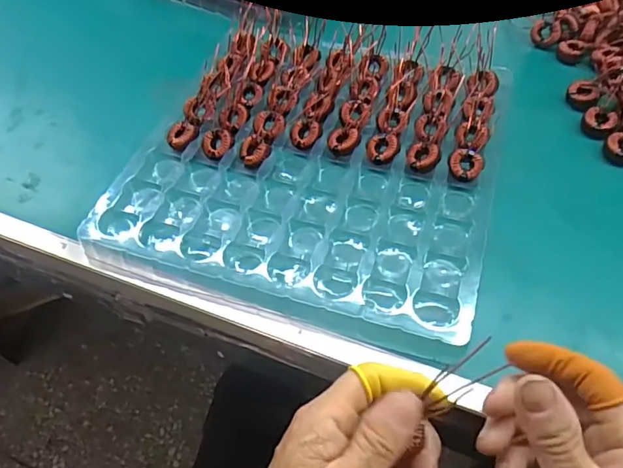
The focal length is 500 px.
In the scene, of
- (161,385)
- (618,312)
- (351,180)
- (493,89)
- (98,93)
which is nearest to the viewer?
(618,312)

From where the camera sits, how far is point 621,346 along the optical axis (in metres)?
0.318

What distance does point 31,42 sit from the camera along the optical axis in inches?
24.46

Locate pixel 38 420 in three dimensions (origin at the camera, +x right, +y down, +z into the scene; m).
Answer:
(-0.561, 0.383, 1.023)

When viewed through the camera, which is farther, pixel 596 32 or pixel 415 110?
pixel 596 32

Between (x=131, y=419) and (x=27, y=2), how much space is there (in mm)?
781

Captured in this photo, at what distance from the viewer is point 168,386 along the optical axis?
1058 millimetres

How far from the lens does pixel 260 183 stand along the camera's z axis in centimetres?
40.1

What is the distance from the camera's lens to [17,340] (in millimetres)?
1081

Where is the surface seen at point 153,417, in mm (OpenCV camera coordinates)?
(-324, 377, 1021)

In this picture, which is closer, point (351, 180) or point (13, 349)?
point (351, 180)

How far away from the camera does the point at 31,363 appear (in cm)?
108.6

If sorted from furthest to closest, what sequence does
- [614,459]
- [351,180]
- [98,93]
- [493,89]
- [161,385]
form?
[161,385] → [98,93] → [493,89] → [351,180] → [614,459]

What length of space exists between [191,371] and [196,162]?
0.758m

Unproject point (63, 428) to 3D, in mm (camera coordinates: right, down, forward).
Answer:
(-504, 394, 1011)

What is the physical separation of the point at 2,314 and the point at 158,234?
87.6cm

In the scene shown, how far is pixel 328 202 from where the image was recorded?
40.2 centimetres

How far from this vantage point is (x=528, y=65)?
0.497 meters

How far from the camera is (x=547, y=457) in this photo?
0.228 meters

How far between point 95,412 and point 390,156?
0.920 meters

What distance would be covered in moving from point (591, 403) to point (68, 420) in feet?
3.449

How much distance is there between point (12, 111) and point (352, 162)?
13.68 inches

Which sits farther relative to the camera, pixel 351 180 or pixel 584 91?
pixel 584 91
